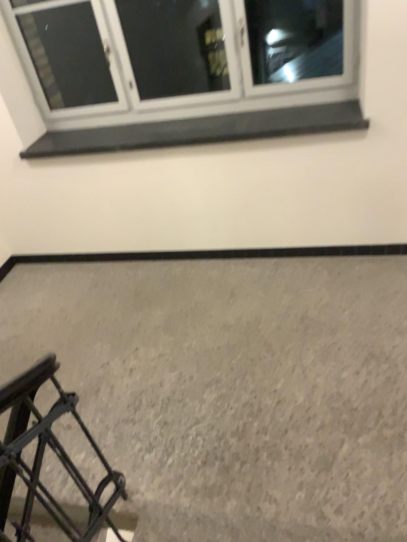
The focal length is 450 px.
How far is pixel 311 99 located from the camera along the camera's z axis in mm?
2945

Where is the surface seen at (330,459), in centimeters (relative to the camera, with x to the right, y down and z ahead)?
(59, 90, 207)

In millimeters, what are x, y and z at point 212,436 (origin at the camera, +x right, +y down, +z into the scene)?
(48, 872, 2277)

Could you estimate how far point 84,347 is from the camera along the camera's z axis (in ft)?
9.75

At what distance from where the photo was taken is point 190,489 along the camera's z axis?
6.79 ft

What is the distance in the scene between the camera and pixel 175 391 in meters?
2.55

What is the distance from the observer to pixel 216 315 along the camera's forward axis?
9.86 ft

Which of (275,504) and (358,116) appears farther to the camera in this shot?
(358,116)

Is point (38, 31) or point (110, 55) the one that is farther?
point (38, 31)

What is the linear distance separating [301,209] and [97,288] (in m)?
1.66

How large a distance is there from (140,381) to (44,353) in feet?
2.52

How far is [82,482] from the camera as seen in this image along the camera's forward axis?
1514 mm

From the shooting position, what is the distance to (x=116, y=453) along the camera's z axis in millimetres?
2285

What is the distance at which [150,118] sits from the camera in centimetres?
320

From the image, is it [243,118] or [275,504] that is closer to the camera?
[275,504]

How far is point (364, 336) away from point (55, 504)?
72.2 inches

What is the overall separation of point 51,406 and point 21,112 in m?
2.43

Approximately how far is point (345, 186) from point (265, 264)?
0.82 m

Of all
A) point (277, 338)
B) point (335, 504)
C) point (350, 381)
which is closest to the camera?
point (335, 504)

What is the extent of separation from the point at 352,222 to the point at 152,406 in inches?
70.3

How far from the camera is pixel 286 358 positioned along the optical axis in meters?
2.60

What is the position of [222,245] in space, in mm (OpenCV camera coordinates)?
(152, -148, 3375)

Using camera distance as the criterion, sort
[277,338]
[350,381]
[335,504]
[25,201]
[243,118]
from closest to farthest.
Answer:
1. [335,504]
2. [350,381]
3. [277,338]
4. [243,118]
5. [25,201]
